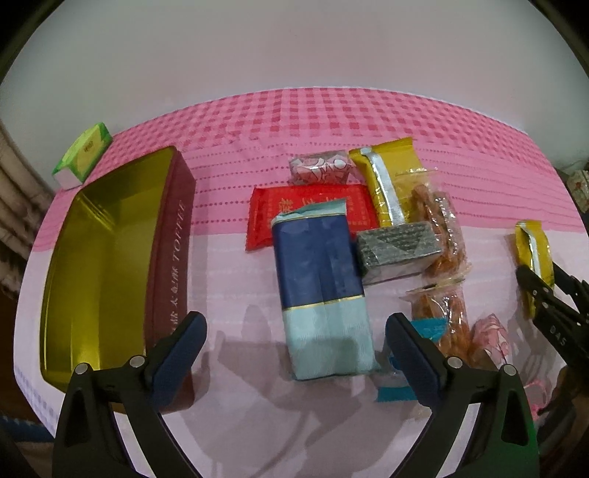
Q: depth from camera for the blue pack
[A] 11.6 in
[B] 5.3 in
A: [B]
Q: What is the depth value of the red packet?
[A] 20.5 in
[B] 10.0 in
[C] 14.3 in
[D] 7.0 in
A: [D]
Q: Check whether the blue pack measures more than 0.9 in from side to side.
[A] Yes
[B] No
A: [A]
Q: Taking depth into account, what's the distance between the red packet near x=264, y=216 and the blue pack near x=320, y=291?
[A] 5.4 in
[B] 3.1 in
A: [B]
